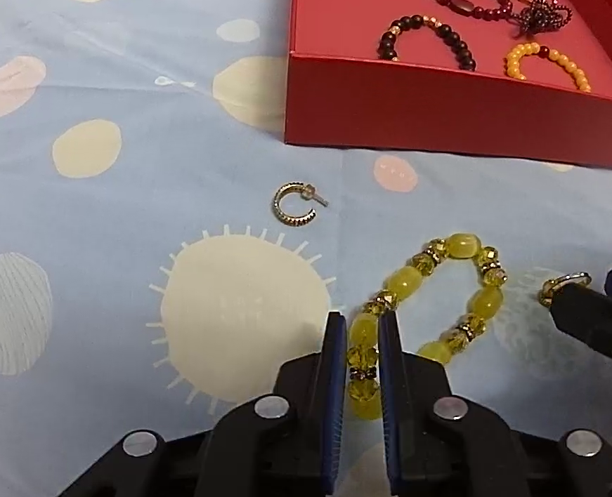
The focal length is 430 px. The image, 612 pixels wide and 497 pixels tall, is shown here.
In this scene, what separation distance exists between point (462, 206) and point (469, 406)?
0.11m

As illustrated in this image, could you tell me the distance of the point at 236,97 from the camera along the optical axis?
190 millimetres

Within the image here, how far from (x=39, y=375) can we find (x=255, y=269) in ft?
0.30

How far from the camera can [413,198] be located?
17.4 centimetres

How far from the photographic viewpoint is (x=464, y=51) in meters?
0.21

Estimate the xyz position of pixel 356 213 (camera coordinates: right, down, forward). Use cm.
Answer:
(2.0, -1.4, 16.9)

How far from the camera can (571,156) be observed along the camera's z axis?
18.3cm

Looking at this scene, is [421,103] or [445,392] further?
[421,103]

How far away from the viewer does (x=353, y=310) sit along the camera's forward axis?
15.2cm

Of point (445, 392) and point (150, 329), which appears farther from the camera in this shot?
point (150, 329)

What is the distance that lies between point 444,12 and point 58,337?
0.28 m

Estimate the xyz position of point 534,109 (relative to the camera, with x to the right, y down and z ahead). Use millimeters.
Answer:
(93, -57, 153)

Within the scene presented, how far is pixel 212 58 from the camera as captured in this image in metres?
0.20

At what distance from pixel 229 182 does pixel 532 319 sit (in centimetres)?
13.3

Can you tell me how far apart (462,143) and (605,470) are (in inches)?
5.93

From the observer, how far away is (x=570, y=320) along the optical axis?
0.418ft

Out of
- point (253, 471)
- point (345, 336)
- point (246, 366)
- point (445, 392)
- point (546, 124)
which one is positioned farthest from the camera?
point (546, 124)

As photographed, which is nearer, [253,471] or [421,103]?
[253,471]

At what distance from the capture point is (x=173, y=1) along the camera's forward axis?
222mm

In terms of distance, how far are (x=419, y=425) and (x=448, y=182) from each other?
0.13 meters

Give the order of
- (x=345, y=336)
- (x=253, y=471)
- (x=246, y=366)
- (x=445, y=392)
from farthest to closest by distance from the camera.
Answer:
1. (x=246, y=366)
2. (x=345, y=336)
3. (x=445, y=392)
4. (x=253, y=471)

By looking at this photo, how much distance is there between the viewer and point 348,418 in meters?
0.14

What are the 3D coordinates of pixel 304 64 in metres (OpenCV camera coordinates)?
(-0.002, -0.062, 0.137)
